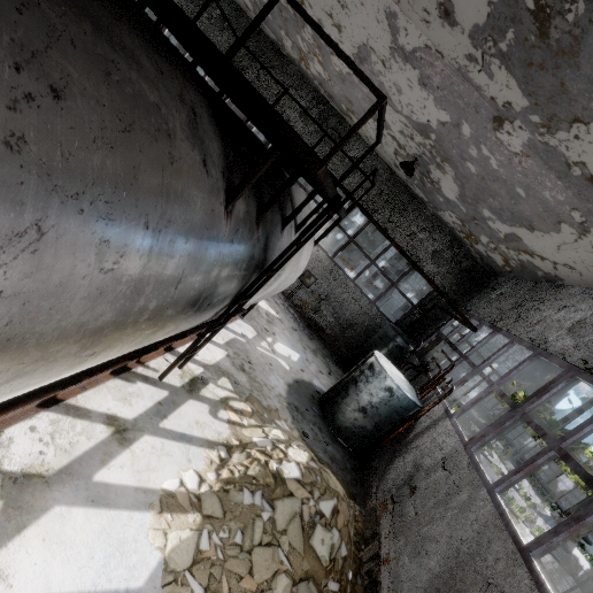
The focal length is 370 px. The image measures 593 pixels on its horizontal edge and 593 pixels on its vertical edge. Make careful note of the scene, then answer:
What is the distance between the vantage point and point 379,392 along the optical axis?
9.25 m

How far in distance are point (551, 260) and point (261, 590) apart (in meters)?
9.31

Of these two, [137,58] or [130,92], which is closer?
[130,92]

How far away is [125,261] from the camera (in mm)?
2344

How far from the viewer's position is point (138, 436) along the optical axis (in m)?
4.79

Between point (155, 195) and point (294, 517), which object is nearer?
point (155, 195)

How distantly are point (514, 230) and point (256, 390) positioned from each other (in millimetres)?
7653

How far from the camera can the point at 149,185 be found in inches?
94.0

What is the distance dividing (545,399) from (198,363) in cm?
651

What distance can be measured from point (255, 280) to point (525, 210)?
21.6 ft

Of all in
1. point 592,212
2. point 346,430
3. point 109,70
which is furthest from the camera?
point 346,430

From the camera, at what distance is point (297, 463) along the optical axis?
226 inches

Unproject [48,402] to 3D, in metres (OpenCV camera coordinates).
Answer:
(-2.82, 1.23, 4.18)

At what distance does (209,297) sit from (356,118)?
12196 mm

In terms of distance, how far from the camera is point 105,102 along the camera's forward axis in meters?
1.97

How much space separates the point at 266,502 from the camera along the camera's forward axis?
4.95 m

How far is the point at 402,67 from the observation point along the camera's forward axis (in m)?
7.98

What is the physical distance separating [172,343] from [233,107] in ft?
74.7

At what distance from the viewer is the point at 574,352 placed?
6.81m

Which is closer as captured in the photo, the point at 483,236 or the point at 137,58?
the point at 137,58

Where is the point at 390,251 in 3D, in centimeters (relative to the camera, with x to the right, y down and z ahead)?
(973, -455, 3835)

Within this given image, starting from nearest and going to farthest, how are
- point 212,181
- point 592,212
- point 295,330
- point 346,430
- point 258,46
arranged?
point 212,181 < point 592,212 < point 346,430 < point 295,330 < point 258,46

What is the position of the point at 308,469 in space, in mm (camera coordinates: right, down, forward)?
(195, 2799, 5735)
